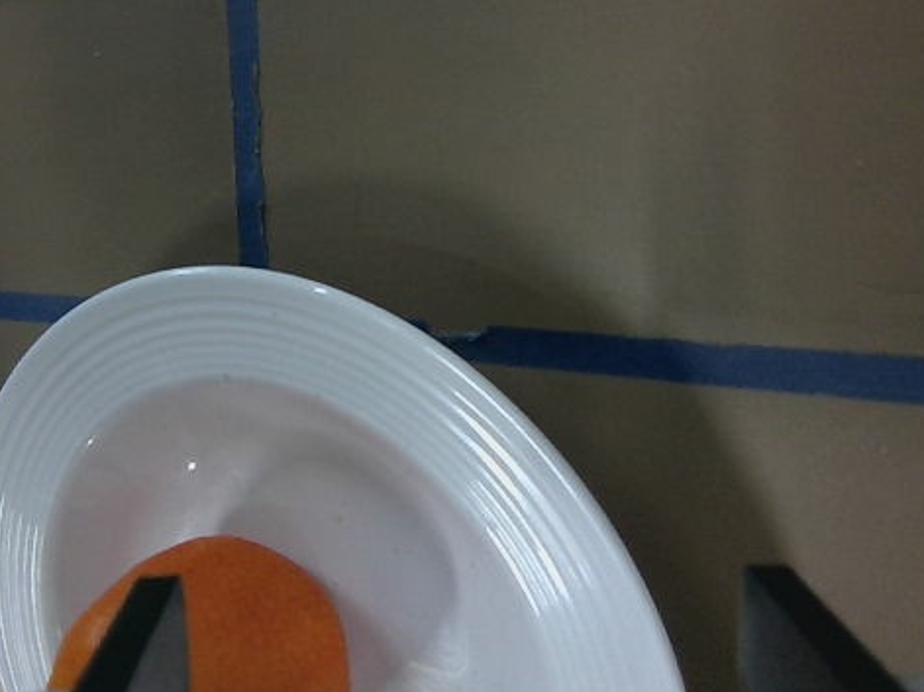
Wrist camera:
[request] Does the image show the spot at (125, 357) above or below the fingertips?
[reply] above
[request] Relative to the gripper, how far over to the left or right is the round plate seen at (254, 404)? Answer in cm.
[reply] left: 4.8 cm
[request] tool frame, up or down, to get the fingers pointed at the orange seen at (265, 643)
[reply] down
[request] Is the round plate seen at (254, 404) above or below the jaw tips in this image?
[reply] above
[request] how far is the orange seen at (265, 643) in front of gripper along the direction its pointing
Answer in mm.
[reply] 60 mm
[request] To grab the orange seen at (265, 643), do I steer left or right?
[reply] left
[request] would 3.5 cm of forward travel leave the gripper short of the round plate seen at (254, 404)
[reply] yes
